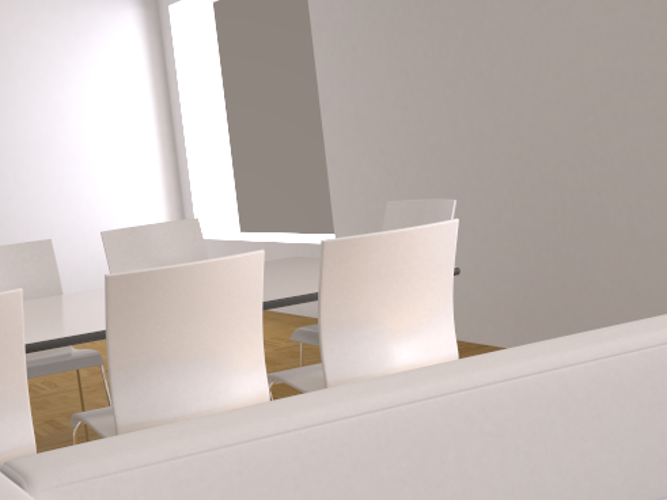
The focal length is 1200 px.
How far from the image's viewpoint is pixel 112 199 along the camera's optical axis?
9831mm

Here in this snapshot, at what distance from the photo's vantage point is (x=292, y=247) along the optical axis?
8487mm

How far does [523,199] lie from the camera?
245 inches

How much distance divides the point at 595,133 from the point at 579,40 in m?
0.44

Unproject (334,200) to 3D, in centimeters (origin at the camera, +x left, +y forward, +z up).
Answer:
(0, 788, 32)

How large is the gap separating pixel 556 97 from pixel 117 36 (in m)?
4.95

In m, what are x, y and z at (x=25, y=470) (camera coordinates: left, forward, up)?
(0.38, 1.46, -0.27)

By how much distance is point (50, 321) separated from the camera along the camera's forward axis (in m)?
3.94

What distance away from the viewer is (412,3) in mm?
6805

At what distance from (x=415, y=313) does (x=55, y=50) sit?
662cm

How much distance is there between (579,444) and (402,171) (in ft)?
17.7

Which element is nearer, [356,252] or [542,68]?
[356,252]

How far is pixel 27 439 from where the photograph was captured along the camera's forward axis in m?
3.13

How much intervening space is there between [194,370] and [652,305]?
2.85 m

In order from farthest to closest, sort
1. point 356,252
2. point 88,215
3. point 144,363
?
point 88,215 → point 356,252 → point 144,363

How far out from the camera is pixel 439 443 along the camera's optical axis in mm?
1676

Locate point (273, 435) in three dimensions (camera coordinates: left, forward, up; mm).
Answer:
(78, 1574, -242)

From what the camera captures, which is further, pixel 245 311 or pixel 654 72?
pixel 654 72

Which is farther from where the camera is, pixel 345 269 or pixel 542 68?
pixel 542 68

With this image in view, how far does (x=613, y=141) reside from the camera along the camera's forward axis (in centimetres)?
561

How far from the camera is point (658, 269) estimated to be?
549cm

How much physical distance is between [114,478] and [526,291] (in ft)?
16.4

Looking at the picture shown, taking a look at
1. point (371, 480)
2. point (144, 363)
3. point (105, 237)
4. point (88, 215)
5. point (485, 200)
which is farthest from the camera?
point (88, 215)
